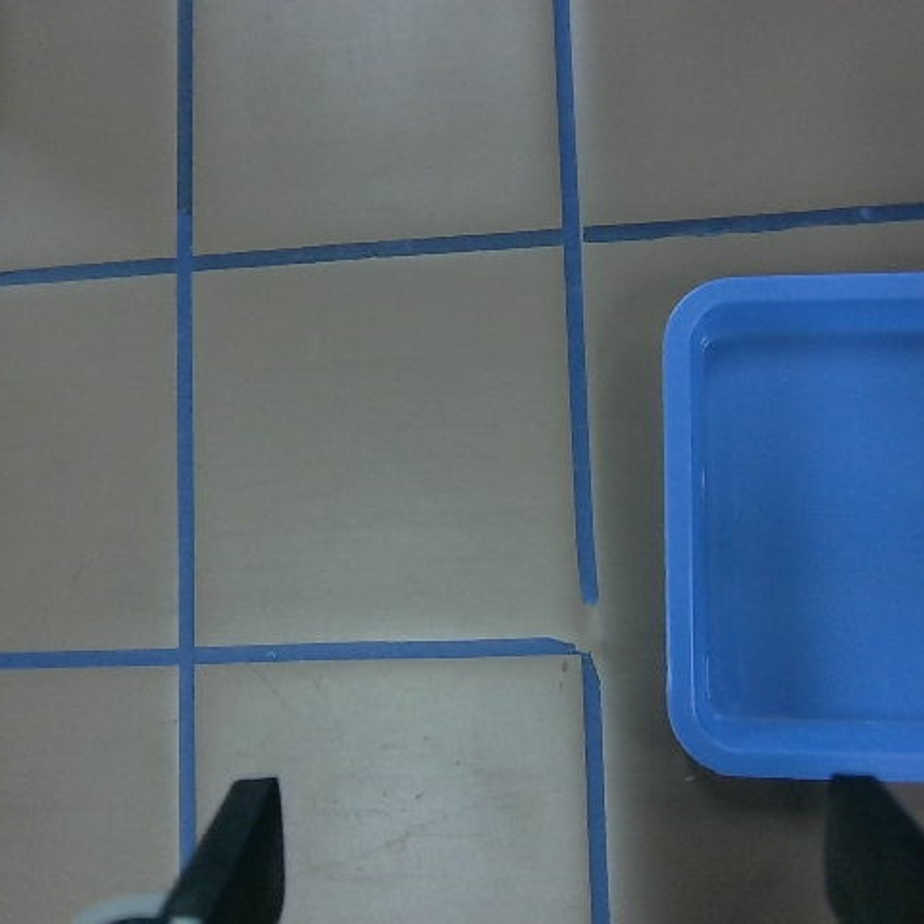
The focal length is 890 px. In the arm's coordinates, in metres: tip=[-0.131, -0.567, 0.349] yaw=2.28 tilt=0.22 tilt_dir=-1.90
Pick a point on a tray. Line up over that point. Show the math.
Tray: at (884, 437)
Where the gripper would land: (584, 617)
Offset right in the picture: about 0.169 m
Offset up in the picture: about 0.099 m
Picture right, in the arm's axes = (cos(yaw), sin(yaw)) = (cos(2.28), sin(2.28)) = (-0.651, 0.759)
Picture up, in the arm's axes = (-sin(yaw), cos(yaw)) = (-0.759, -0.651)
Move = offset right * picture right + offset up * picture up = 0.169 * (-0.651, 0.759) + 0.099 * (-0.759, -0.651) = (-0.185, 0.064) m
New position = tip + move = (-0.131, -0.567) + (-0.185, 0.064) = (-0.316, -0.503) m
Length of the move = sqrt((-0.185)^2 + 0.064^2) = 0.196 m
Lined up before the move (within 0.02 m)? 0.196 >= 0.02, so no
